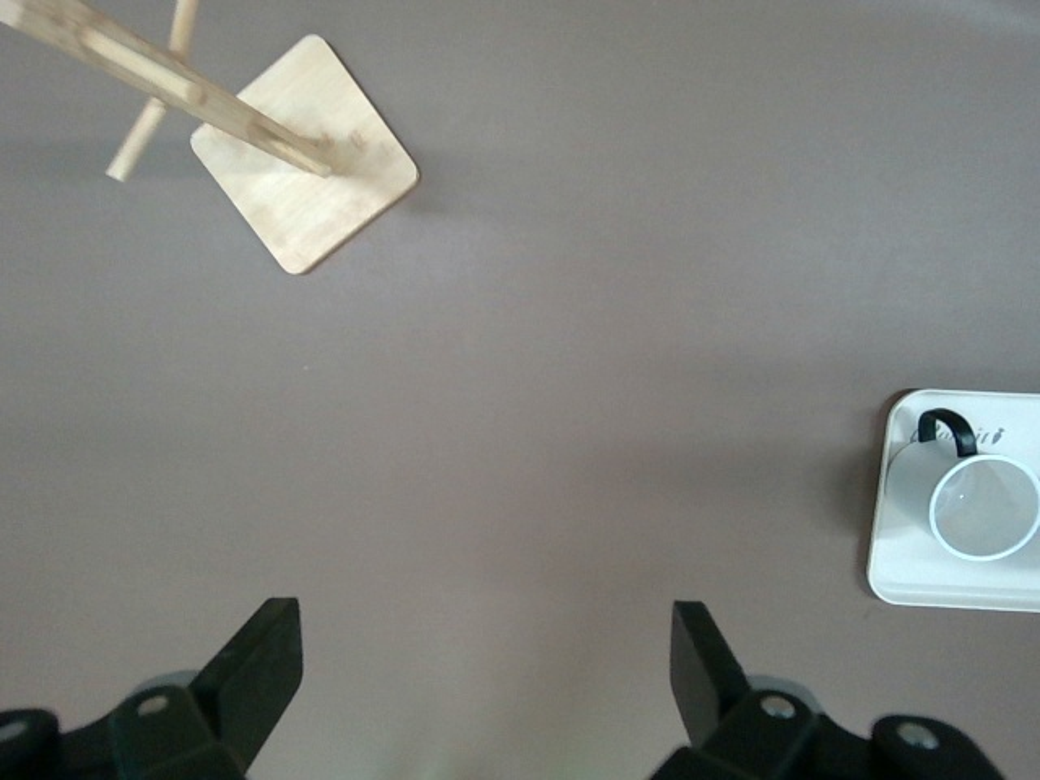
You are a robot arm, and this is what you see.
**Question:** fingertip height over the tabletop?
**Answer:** 461 millimeters

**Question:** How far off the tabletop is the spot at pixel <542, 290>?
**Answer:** 0 millimeters

